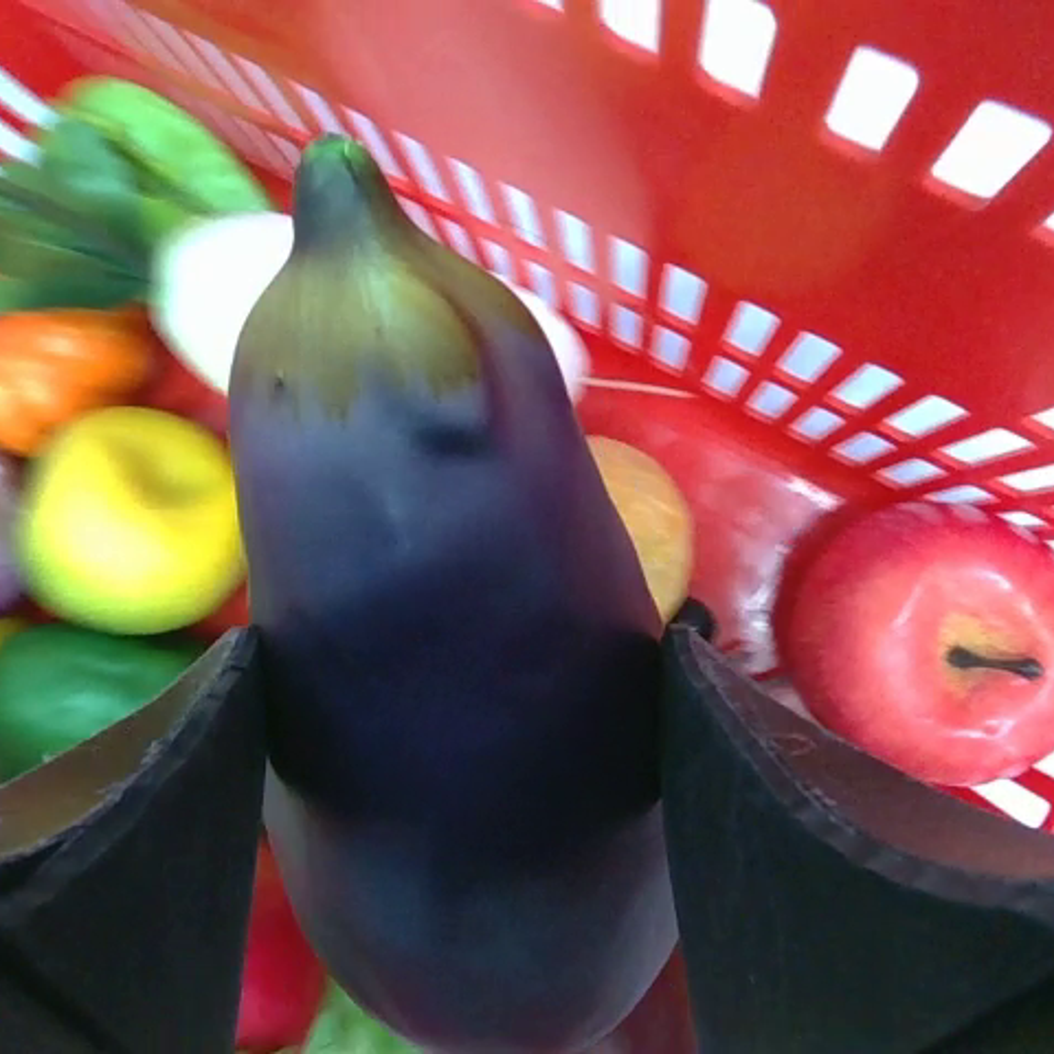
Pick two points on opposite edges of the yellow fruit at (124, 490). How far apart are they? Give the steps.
Real size ≈ 7.3 cm
Endpoints: (115, 406), (140, 633)
Size in pixels = √((140 - 115)² + (633 - 406)²) = 228 px
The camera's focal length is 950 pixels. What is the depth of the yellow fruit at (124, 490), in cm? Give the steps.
Distance from the camera = focal length · real size / size in pixels = 950 · 7.3 / 228 = 30.4 cm
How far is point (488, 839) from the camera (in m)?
0.121
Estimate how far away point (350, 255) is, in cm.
11.6
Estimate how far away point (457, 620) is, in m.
0.116
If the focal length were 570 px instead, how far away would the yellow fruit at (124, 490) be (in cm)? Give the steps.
Distance from the camera = focal length · real size / size in pixels = 570 · 7.3 / 228 = 18.2 cm
